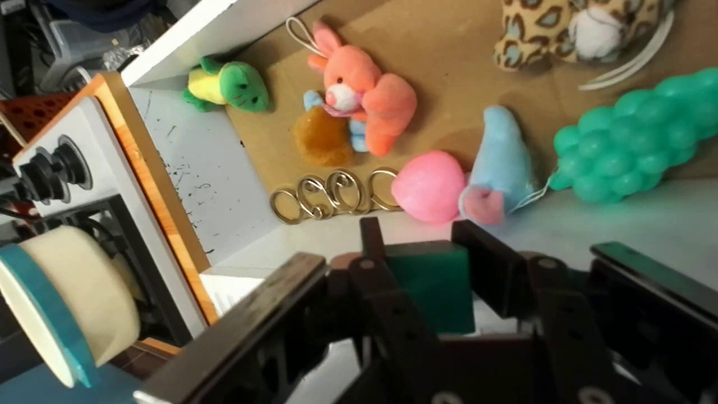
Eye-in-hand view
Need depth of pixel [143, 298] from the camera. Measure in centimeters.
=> It's about 32.7 cm away.
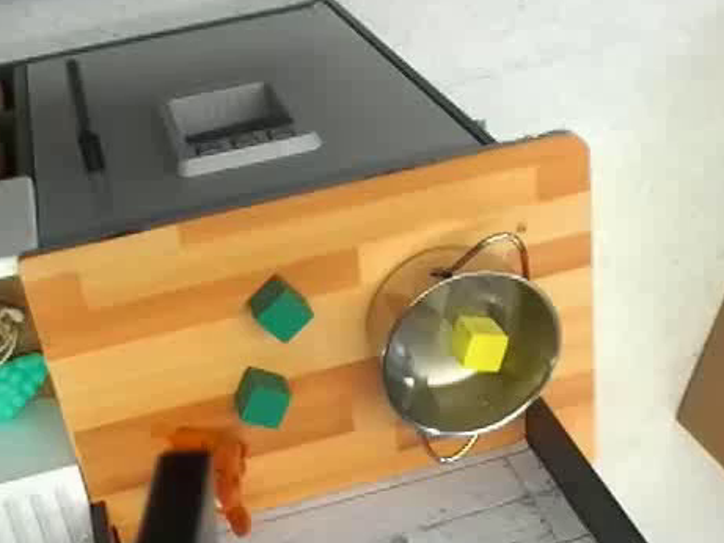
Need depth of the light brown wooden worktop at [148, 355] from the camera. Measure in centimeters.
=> It's about 77.9 cm away.
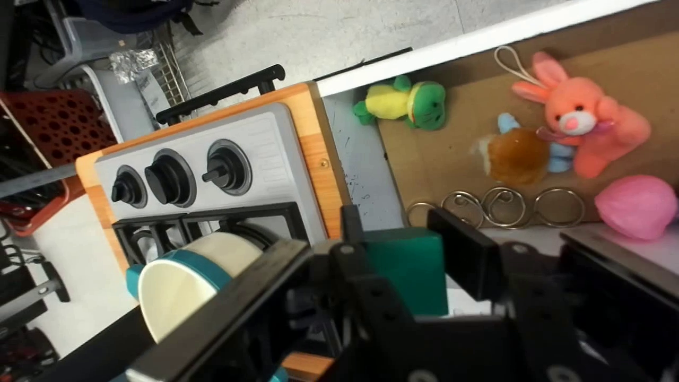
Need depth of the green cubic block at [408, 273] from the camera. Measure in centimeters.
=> It's about 14.3 cm away.
